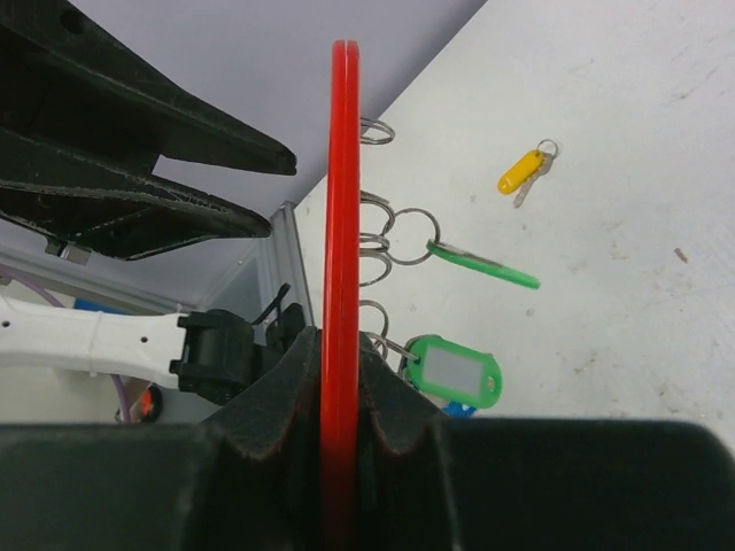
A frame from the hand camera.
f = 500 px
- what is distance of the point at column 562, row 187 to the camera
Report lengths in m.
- Approx. 0.42 m
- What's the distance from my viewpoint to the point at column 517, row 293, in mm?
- Approx. 415 mm
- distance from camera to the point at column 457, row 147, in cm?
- Approx. 53 cm
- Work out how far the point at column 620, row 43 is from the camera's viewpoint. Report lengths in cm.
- Approx. 42 cm
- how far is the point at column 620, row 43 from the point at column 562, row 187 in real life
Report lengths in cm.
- Approx. 13 cm
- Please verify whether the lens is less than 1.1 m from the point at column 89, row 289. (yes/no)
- Yes
